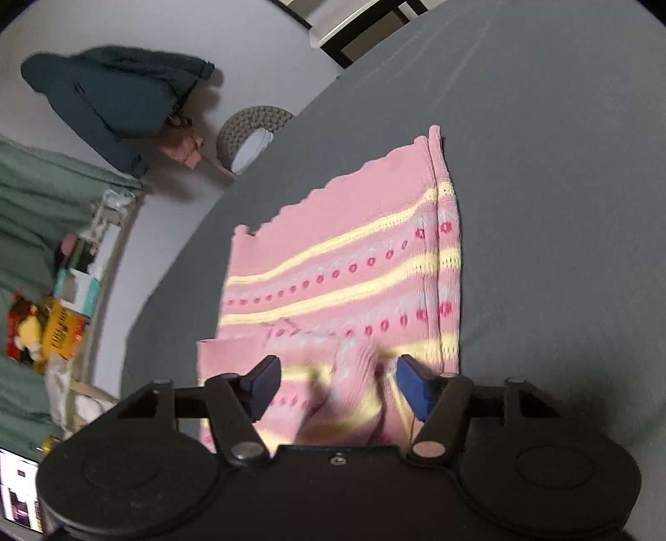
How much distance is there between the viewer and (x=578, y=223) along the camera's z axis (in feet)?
0.32

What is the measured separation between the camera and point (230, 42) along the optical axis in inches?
39.61

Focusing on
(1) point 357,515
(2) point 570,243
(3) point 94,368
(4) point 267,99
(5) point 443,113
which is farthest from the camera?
(4) point 267,99

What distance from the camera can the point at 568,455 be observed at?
4.6cm

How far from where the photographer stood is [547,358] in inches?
3.69

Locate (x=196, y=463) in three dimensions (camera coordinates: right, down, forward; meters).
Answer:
(-0.028, 0.034, 0.049)

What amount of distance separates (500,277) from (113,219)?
146.2 centimetres

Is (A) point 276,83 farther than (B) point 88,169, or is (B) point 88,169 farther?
(A) point 276,83

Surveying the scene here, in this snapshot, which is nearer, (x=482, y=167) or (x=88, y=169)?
(x=482, y=167)

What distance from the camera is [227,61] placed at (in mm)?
1089

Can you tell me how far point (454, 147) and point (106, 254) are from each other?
1304 mm

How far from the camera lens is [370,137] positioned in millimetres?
219

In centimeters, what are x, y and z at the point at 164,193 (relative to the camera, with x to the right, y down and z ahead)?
(-87.4, -47.6, 130.9)

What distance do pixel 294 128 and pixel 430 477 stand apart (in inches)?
14.80

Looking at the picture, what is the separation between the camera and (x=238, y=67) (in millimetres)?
1126

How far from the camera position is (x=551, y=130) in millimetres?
115

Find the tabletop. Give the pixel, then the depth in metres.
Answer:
(562, 187), 0.106 metres

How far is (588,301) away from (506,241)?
0.05 metres
